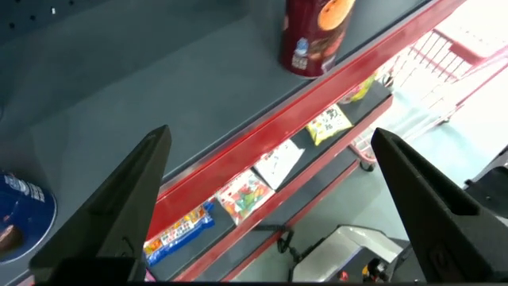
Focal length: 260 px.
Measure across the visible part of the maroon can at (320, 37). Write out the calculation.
Actual size ≈ 6.0 cm
Opposite edges: (283, 33), (341, 40)
Apparent size = √((341 - 283)² + (40 - 33)²) = 58 px
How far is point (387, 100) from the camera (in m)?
0.83
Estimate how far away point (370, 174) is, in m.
1.29
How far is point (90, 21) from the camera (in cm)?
34.7
